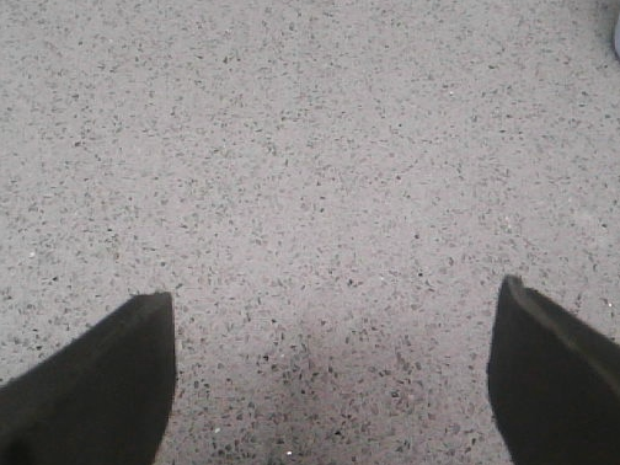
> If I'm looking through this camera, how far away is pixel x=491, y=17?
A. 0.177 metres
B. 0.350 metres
B. 0.350 metres
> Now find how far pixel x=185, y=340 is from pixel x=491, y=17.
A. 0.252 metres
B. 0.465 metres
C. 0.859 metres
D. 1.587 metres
A. 0.252 metres
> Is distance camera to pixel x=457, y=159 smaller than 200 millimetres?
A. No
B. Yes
A. No
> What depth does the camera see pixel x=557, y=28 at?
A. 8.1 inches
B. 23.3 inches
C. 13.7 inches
C. 13.7 inches
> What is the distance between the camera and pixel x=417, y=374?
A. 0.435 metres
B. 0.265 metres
B. 0.265 metres
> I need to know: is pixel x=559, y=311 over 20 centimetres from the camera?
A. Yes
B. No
B. No
